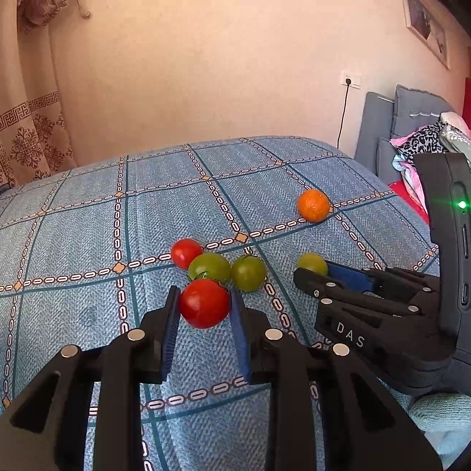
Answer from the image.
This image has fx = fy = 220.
Question: Which one is physically more compact, the orange fruit at (313, 205) or the red tomato at (204, 303)?
[1] the red tomato
[2] the orange fruit
Answer: 1

Question: To reach the orange fruit at (313, 205), which way would the red tomato at (204, 303) need to slide across the image, right or left?
[1] right
[2] left
Answer: 1

Question: The orange fruit at (313, 205) doesn't move. Which direction in the frame, up or down, does the red tomato at (204, 303) have to travel to reach it?
[1] down
[2] up
Answer: 2

Question: What depth direction, closer to the camera or farther from it, takes the orange fruit at (313, 205) to the red tomato at (204, 303)?
[1] closer
[2] farther
Answer: 1

